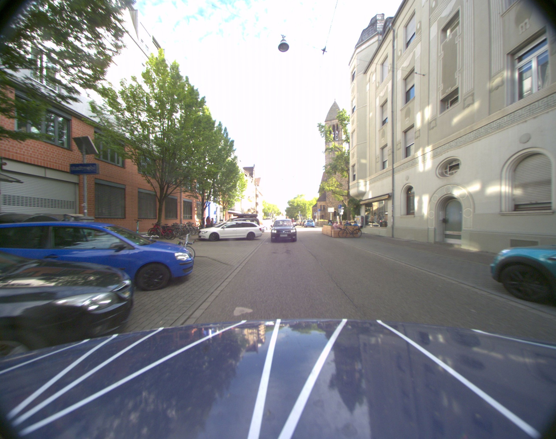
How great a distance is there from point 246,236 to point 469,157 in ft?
43.0

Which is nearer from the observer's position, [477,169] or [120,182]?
[477,169]

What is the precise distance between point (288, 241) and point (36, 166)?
14.4 m

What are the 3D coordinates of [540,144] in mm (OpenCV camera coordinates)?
(8279, -2436, 6182)

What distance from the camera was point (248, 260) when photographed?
27.2 feet

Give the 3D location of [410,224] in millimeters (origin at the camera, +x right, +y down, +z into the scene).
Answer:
(8438, 163, 12556)

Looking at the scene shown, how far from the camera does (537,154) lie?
630 cm

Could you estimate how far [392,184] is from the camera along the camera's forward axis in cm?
1468

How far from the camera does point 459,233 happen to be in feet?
30.9

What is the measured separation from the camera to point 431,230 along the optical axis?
10.7 metres

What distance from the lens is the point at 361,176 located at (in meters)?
19.3

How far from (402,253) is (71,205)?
1797 centimetres

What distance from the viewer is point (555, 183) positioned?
5.87 meters

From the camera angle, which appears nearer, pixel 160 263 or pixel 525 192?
pixel 160 263

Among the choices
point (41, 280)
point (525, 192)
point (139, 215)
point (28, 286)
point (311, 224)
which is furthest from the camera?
point (311, 224)

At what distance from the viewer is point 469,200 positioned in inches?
336

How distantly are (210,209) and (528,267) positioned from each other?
113 ft

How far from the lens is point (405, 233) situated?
42.4 feet

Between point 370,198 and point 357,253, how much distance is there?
1078 centimetres

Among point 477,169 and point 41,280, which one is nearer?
point 41,280

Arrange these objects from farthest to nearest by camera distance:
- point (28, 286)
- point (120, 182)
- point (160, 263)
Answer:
point (120, 182)
point (160, 263)
point (28, 286)

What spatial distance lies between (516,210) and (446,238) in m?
3.31

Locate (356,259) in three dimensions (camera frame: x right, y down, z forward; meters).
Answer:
(3.16, 1.53, 7.99)
